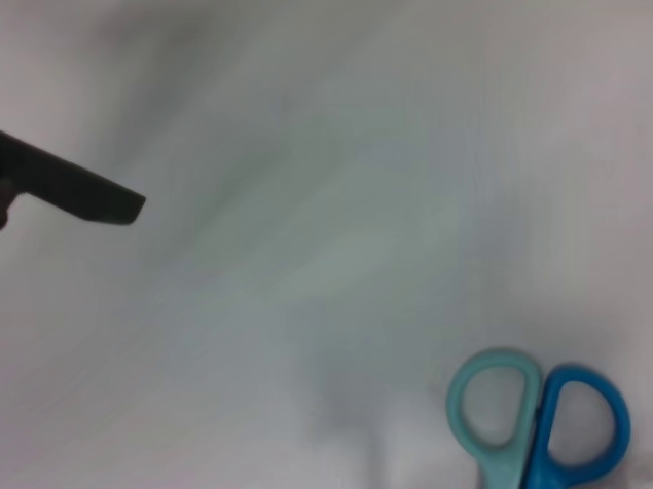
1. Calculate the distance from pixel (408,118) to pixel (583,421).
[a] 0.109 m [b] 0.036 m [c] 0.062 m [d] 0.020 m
a
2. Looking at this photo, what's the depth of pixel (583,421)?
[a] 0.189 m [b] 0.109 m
a
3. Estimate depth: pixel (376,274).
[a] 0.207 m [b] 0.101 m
a
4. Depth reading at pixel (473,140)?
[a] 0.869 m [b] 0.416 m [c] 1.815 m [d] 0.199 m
d
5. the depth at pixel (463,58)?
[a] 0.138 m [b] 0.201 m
b
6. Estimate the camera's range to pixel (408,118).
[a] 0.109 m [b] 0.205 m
b
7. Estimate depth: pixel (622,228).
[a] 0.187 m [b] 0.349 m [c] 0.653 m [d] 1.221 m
a
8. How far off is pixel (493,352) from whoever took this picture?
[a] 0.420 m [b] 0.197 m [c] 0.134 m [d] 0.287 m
b
